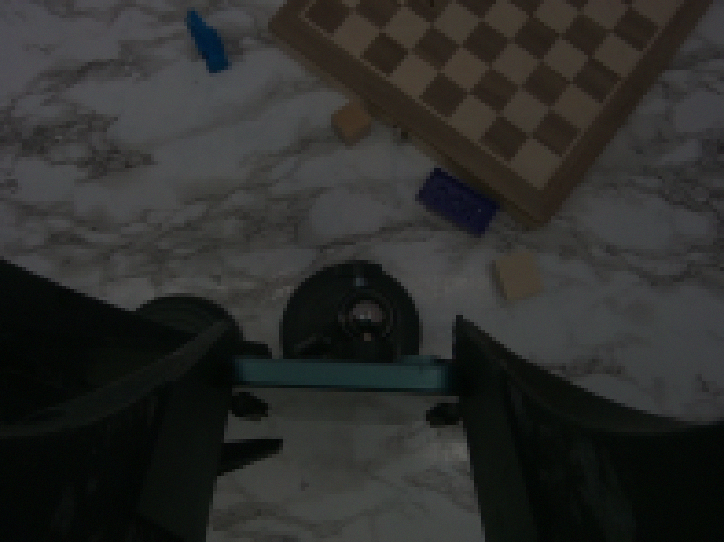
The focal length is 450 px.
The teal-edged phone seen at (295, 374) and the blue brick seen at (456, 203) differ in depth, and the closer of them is the teal-edged phone.
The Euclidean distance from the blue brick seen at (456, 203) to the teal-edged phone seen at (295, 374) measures 0.287 metres.
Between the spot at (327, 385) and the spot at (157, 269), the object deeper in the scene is the spot at (157, 269).
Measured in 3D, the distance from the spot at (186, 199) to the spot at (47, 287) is 0.259 metres.
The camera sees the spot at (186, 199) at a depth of 0.383 metres.
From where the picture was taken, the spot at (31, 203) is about 0.383 metres away.
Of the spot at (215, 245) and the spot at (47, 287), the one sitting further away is the spot at (215, 245).
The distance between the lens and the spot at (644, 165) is 0.384 metres.
